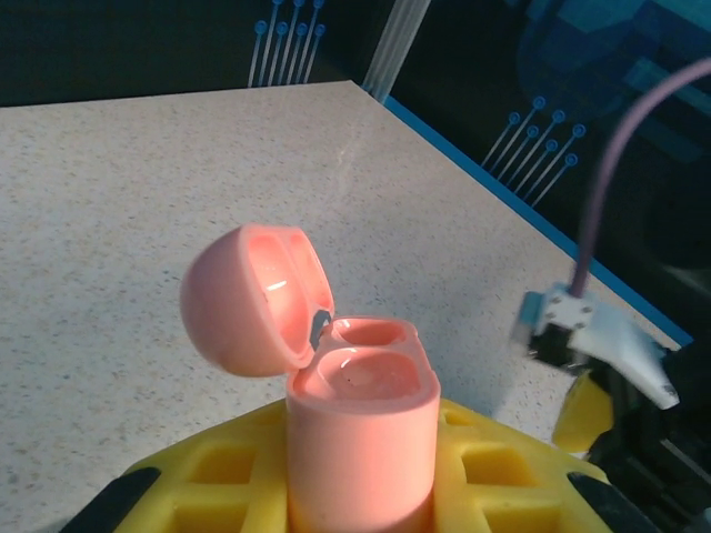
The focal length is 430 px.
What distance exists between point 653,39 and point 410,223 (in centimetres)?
38.5

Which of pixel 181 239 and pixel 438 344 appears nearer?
pixel 181 239

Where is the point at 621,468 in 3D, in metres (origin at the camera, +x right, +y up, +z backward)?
(0.121, -0.092, -0.195)

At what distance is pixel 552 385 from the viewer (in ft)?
1.429

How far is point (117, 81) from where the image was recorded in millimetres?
489

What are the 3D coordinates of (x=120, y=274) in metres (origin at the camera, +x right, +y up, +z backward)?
(-0.188, -0.007, -0.344)

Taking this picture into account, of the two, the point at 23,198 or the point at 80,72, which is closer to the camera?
the point at 23,198

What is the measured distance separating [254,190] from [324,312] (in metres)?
0.407

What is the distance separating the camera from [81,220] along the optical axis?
14.40 inches

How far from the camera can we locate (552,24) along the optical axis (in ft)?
1.985

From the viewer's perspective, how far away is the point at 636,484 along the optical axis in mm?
196

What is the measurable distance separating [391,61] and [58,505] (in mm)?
761

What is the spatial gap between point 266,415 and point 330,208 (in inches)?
17.11

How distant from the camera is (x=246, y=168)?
19.55 inches

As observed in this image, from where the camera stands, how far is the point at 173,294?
13.76 inches

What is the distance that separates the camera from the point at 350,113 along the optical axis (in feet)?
2.251

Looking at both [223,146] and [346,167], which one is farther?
[346,167]
